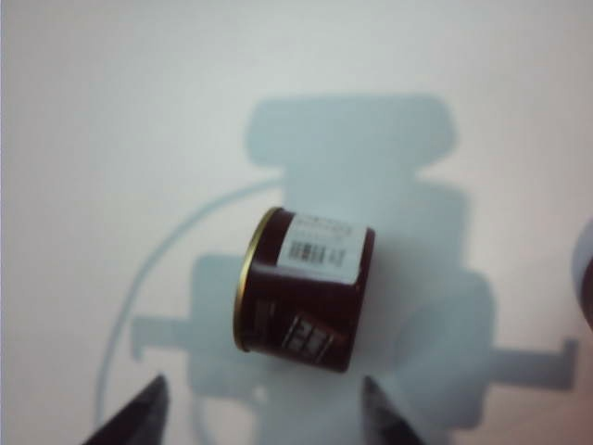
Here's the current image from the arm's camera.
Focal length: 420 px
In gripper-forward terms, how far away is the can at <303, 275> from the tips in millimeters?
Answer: 37 mm.
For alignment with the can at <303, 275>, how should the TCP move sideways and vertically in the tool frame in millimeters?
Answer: Right 9 mm / up 5 mm.
